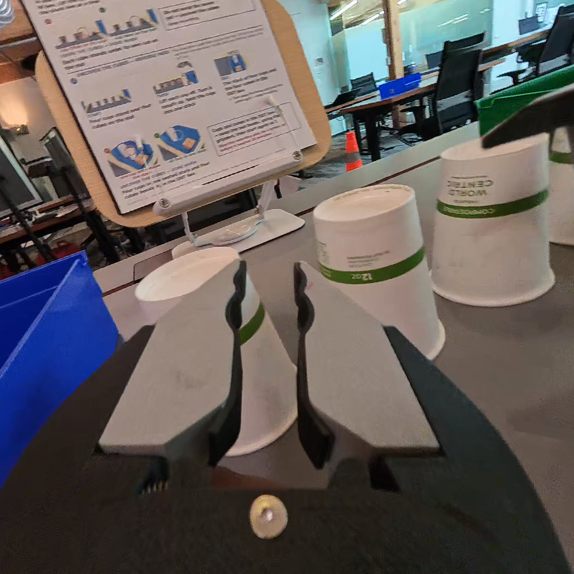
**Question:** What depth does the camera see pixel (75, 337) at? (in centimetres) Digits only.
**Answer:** 24.6

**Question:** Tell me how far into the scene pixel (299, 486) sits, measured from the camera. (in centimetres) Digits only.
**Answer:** 17.2

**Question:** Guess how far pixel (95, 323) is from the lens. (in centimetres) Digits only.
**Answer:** 30.5

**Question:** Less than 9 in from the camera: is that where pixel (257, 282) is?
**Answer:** No.

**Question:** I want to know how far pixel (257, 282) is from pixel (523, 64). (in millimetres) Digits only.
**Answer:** 5835

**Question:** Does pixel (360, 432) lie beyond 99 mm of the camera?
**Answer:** No.

